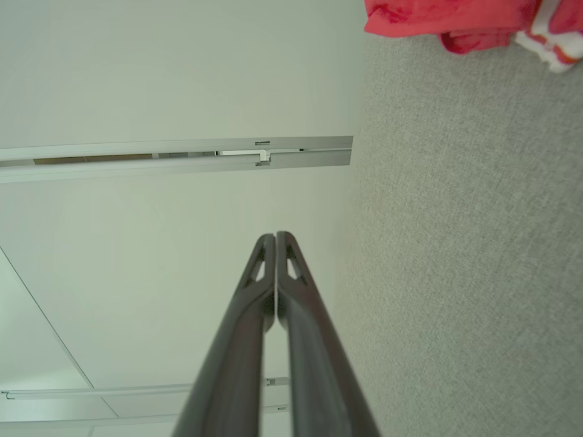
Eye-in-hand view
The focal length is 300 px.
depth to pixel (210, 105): 66 cm.
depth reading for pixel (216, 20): 58 cm.
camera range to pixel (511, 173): 16 cm.
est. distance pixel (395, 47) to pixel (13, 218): 96 cm.
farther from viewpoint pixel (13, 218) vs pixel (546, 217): Pixel (13, 218).
